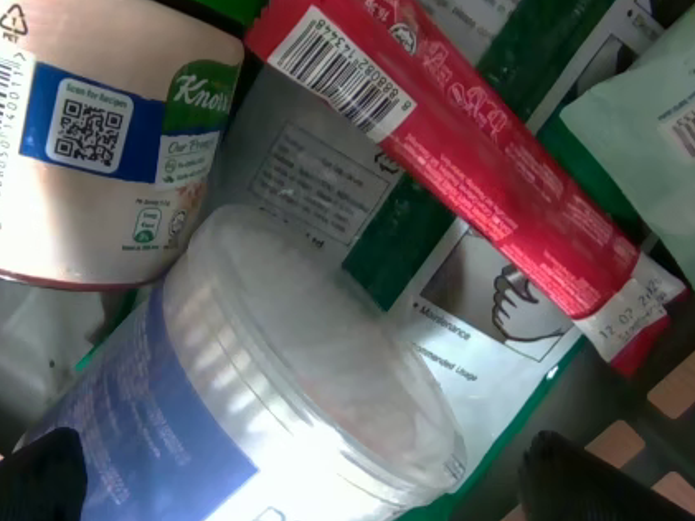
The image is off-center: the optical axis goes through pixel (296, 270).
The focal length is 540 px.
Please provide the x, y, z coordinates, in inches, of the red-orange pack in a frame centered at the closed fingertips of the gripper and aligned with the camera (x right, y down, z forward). (0.5, -3.4, 0.9)
